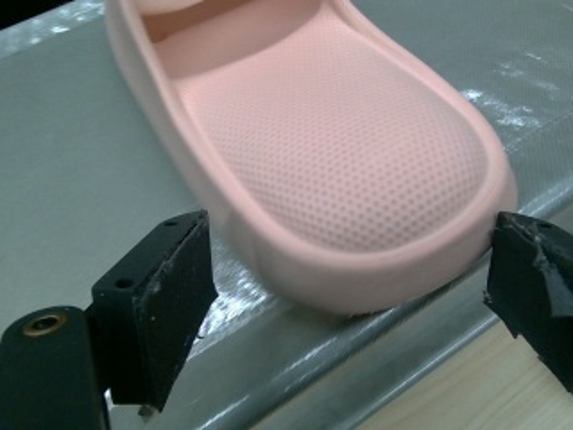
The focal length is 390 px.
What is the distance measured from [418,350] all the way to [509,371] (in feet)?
0.210

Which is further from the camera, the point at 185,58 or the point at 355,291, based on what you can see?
the point at 185,58

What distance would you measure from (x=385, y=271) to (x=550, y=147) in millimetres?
81

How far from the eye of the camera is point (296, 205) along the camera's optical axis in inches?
4.90

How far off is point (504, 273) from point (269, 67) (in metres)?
0.135

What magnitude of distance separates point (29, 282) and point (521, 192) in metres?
0.175

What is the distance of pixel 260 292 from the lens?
126 mm

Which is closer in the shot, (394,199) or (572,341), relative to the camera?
(572,341)

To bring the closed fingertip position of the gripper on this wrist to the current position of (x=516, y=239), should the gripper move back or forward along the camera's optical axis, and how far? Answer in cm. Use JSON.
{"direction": "back", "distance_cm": 2.9}

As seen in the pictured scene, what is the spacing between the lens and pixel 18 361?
59 millimetres

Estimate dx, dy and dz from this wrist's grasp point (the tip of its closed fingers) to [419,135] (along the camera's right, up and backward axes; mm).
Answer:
(26, 34, -16)

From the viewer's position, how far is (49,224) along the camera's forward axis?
0.160m

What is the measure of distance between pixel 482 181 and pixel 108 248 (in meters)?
0.129

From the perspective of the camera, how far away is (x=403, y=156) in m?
0.123

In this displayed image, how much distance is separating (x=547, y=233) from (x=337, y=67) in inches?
4.61

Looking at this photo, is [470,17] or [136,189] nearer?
[136,189]

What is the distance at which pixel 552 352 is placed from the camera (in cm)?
7.3

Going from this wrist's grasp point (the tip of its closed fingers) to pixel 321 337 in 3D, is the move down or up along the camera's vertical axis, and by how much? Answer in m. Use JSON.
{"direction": "down", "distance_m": 0.028}

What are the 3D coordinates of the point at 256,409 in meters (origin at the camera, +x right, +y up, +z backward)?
(-0.008, -0.053, -0.106)

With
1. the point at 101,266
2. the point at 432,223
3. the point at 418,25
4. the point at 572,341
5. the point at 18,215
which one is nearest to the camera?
the point at 572,341

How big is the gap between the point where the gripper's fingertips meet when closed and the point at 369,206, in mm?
12

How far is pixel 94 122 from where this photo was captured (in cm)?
19.0

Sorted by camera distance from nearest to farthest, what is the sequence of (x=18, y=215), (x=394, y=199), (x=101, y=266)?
(x=394, y=199), (x=101, y=266), (x=18, y=215)

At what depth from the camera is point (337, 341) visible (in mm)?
111

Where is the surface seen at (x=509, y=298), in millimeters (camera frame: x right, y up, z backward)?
(52, -19, -86)

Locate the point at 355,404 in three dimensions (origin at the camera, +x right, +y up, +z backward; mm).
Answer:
(49, -132, -268)

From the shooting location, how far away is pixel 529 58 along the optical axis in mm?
160
